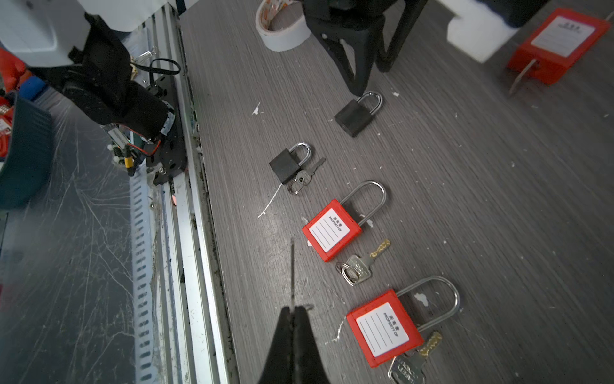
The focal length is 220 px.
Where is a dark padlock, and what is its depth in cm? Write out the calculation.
Position in the image: (355, 116)
Edge pixels: (342, 128), (379, 94)
Size in pixels = √((379 − 342)² + (128 − 94)²) = 50 px
Actual size ≈ 5.8 cm
Depth = focal length × actual size ÷ size in pixels = 220 × 5.8 ÷ 50 = 25.5 cm
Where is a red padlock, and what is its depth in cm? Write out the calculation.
Position in the image: (333, 228)
Edge pixels: (332, 200), (361, 232)
Size in pixels = √((361 − 332)² + (232 − 200)²) = 43 px
Actual size ≈ 3.8 cm
Depth = focal length × actual size ÷ size in pixels = 220 × 3.8 ÷ 43 = 19.4 cm
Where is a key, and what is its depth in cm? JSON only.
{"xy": [408, 371], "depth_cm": 17.2}
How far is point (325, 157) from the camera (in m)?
0.25
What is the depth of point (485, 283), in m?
0.17
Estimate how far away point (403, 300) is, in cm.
18.6
